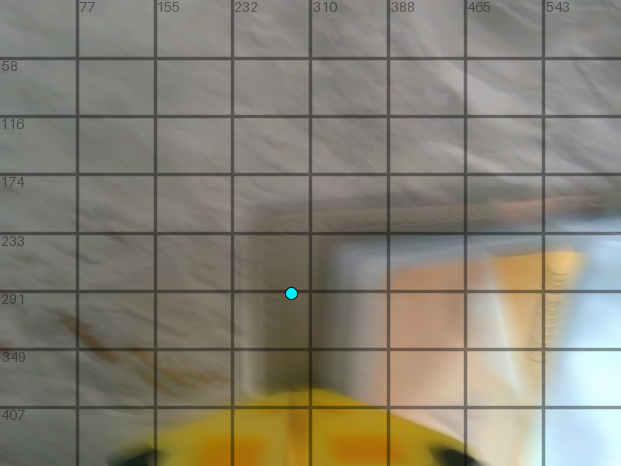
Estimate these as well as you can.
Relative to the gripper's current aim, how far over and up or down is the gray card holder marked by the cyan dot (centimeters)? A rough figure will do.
left by 0 / up by 3

